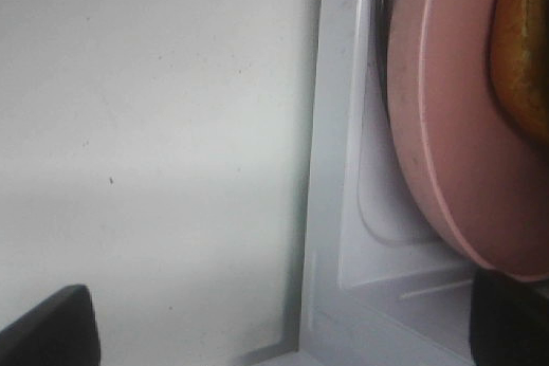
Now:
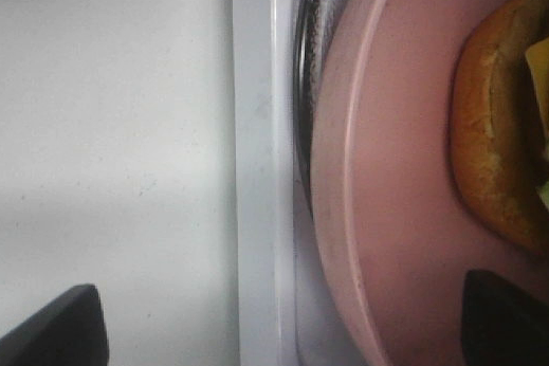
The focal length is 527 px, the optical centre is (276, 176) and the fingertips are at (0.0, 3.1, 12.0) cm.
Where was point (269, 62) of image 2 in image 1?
out of view
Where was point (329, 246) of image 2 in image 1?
[400, 95]
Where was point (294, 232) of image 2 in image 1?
[364, 103]
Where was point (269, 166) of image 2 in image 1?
[349, 47]
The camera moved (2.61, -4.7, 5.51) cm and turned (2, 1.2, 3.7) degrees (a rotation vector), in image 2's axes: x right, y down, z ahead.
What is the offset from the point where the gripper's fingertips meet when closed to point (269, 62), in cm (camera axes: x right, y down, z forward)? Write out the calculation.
Match in image 1: out of view, so can't triangulate
Depth by eye ≈ 17.4 cm
Right of the camera = (x - centre x) · depth / focal length = (269 - 276) · 17.4 / 527 = -0.2 cm
Down from the camera = (y - centre y) · depth / focal length = (62 - 176) · 17.4 / 527 = -3.8 cm
Offset = (right, down, depth) - fingertips = (-0.2, -3.8, 17.4) - (0.0, 3.1, 12.0) = (-0.2, -6.9, 5.4) cm
Between the fingers? no
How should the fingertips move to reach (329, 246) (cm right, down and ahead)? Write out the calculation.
Match in image 1: (400, 95)
Lens distortion: small
Corrected for the turn = (400, 95) rotated by (-2, -1.2, -3.7) degrees = (383, 107)
Shift in y = 107 - 246 = -139 px
Pixels from centre = 107 - 176 = -69 px
Depth = (focal length · move down - pixels from centre · move ahead) / shift = (527 · (-4.7) - (-69) · 5.51) / (-139) = (-2476.9 - (-380.19)) / (-139) = -2096.71 / (-139) = 15.1 cm
Right of the camera = (x - centre x) · depth / focal length = (329 - 276) · 15.1 / 527 = 1.5 cm
Down from the camera = (y - centre y) · depth / focal length = (246 - 176) · 15.1 / 527 = 2.0 cm
Offset = (right, down, depth) - fingertips = (1.5, 2.0, 15.1) - (0.0, 3.1, 12.0) = (1.5, -1.1, 3.1) cm
Between the fingers? no
